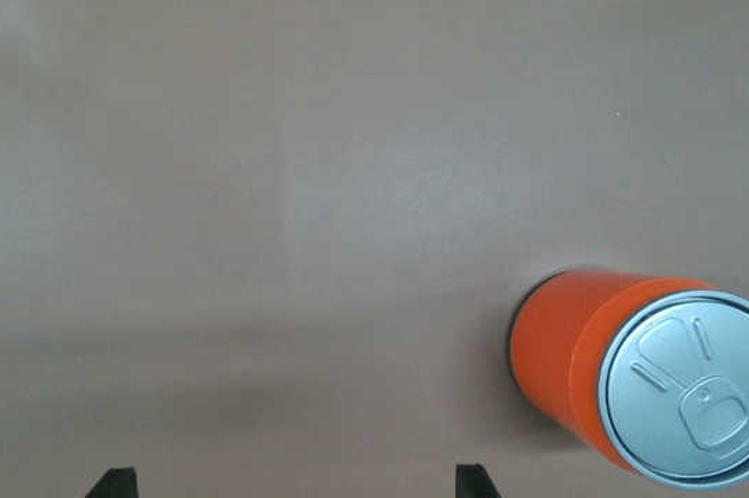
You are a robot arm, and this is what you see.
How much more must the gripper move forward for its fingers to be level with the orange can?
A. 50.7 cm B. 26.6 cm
B
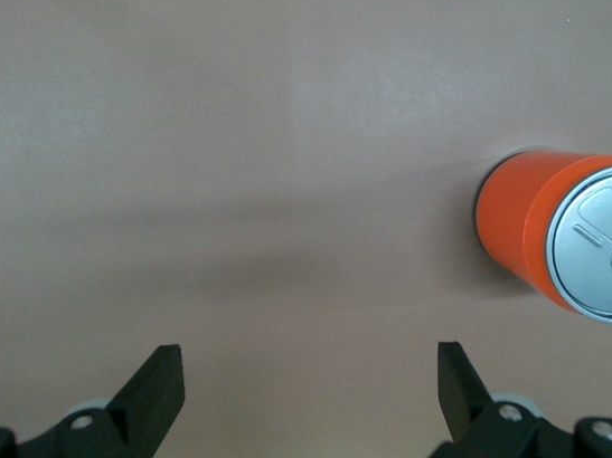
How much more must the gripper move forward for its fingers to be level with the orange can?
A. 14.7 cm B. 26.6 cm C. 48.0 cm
B
